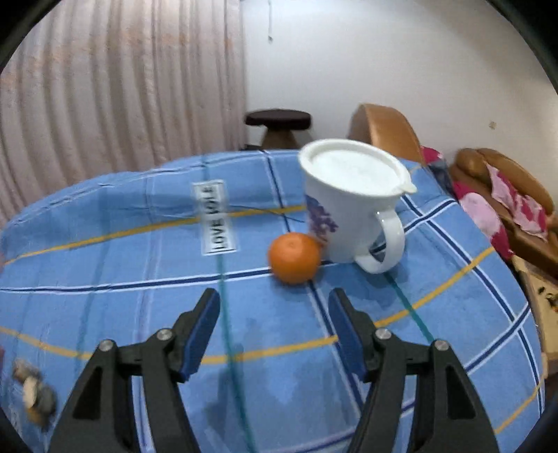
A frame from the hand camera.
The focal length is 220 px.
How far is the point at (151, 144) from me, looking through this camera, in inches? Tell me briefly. 44.8 inches or so.
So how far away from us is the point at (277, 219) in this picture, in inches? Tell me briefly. 9.4 inches or so.
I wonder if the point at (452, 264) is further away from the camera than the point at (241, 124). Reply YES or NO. NO
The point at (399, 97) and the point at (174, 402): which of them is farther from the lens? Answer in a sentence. The point at (399, 97) is more distant.
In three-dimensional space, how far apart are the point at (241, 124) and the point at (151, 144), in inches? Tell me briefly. Approximately 51.0 inches.
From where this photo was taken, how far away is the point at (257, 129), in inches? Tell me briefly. Approximately 86.7 inches.
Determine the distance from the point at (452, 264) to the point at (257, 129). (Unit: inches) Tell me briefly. Looks like 95.8 inches.
